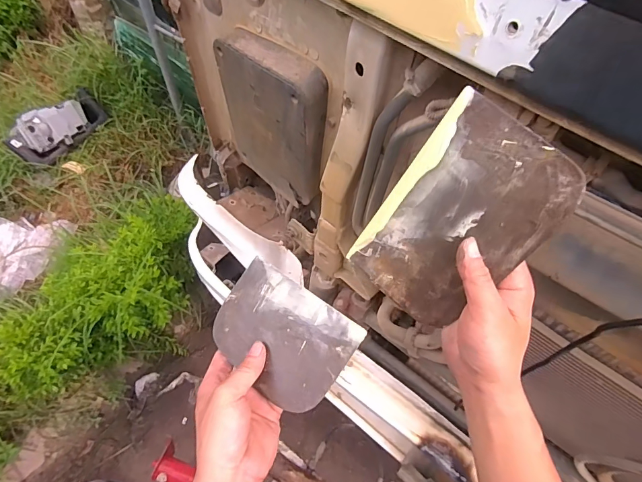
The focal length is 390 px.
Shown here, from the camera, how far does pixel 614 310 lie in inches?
16.39

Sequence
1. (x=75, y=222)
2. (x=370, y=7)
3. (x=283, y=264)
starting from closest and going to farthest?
(x=370, y=7)
(x=283, y=264)
(x=75, y=222)

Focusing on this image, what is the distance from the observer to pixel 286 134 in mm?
718

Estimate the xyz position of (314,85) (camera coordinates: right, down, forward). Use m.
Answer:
(-0.010, -0.248, 0.628)

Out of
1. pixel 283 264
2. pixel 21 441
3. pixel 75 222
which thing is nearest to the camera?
pixel 283 264

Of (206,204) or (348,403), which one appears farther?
(348,403)

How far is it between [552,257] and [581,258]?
0.088 ft

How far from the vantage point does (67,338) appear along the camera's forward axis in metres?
1.705

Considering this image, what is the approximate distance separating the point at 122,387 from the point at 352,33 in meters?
2.090

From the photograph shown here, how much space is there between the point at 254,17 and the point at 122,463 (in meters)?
2.092

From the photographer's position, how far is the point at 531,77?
341mm

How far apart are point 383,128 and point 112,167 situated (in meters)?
2.481

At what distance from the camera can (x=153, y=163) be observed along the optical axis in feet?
8.553

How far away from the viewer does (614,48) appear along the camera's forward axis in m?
0.296

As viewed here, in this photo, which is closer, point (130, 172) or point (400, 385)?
point (400, 385)

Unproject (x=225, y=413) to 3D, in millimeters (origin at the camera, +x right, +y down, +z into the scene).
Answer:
(-81, 146, 333)

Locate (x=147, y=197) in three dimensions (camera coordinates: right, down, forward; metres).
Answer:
(-0.960, -0.239, 2.169)

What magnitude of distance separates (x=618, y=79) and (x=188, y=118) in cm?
257.4

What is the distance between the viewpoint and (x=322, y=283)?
3.573 ft

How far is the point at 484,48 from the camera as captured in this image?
35.3 cm

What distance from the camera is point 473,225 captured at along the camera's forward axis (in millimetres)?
318

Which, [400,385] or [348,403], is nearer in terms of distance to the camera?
[400,385]

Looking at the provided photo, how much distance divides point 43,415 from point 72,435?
0.164 m
